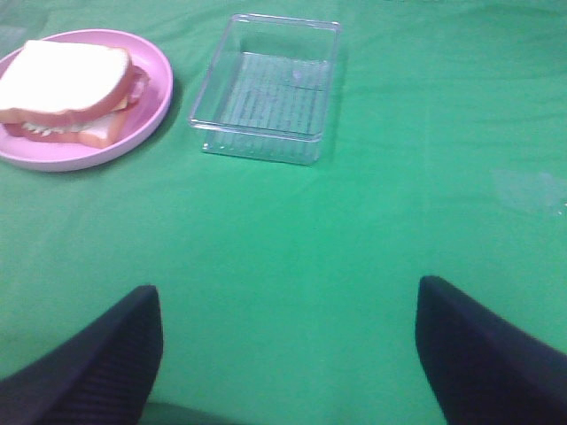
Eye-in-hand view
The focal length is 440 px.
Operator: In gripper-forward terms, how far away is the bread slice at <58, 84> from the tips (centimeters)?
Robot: 35.2 centimeters
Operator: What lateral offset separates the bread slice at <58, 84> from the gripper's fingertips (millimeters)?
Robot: 214 millimeters to the left
